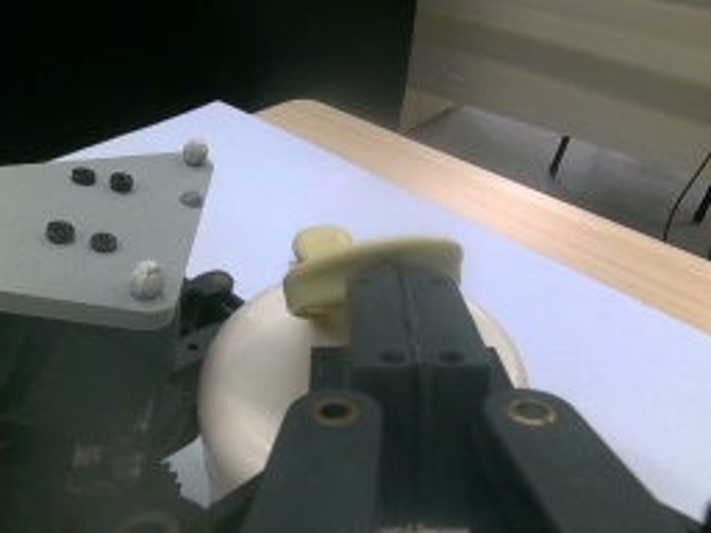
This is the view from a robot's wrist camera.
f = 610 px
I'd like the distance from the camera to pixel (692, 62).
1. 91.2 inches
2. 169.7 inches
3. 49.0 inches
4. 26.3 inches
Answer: 3
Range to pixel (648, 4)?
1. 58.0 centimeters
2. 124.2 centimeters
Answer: 2
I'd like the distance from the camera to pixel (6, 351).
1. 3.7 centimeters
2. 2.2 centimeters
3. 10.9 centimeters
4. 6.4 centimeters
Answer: 3
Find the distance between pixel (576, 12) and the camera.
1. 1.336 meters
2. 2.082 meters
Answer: 1
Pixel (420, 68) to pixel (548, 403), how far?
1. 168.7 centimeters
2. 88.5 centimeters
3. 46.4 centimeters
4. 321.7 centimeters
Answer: 1
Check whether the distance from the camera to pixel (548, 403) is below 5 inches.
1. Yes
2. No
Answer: 1
